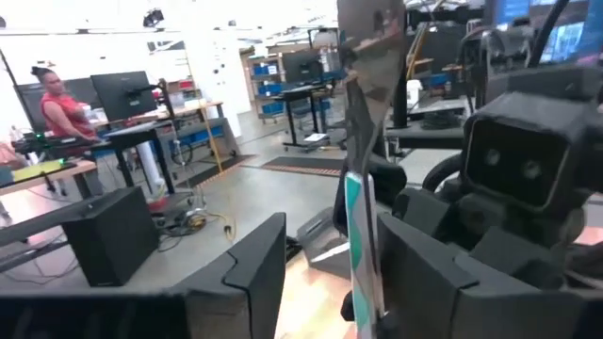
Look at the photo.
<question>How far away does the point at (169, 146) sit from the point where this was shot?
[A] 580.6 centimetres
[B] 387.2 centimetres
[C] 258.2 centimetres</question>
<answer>[B]</answer>
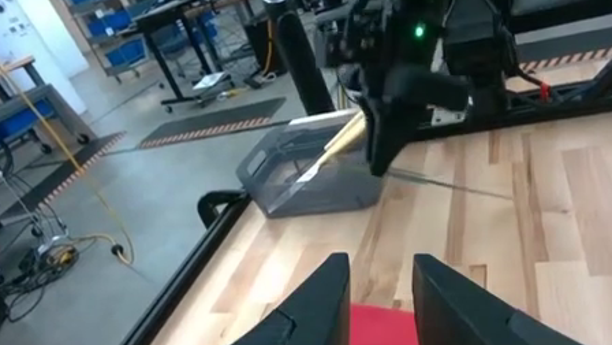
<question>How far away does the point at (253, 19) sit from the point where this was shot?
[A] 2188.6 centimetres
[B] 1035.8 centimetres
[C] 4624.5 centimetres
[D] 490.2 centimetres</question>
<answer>[D]</answer>
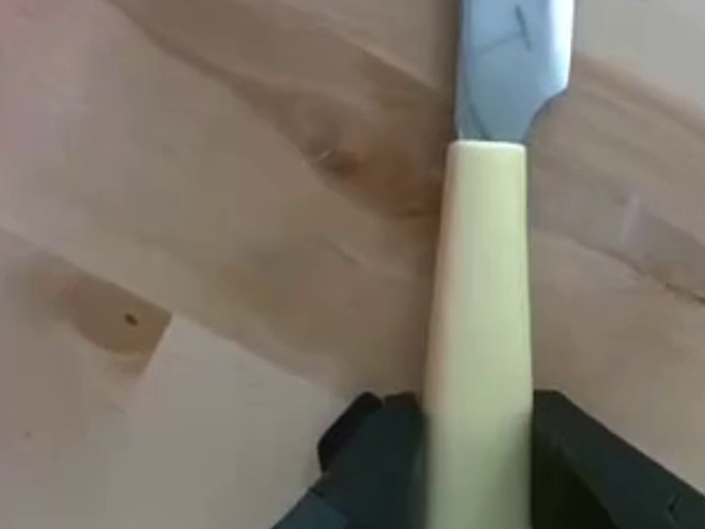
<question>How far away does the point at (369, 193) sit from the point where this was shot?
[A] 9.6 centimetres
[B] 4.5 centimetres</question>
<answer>[A]</answer>
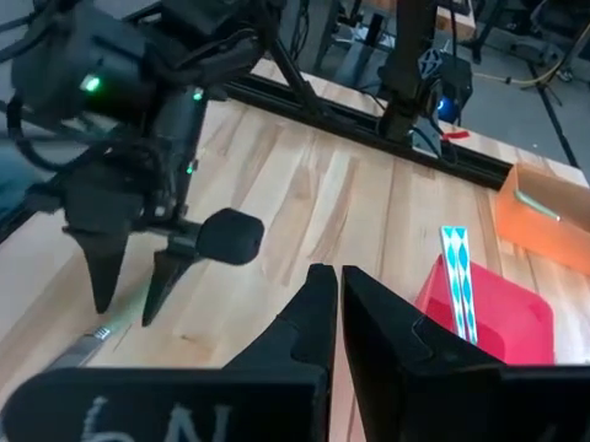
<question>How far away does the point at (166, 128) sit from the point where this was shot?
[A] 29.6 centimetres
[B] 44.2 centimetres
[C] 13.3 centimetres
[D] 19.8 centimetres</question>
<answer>[A]</answer>
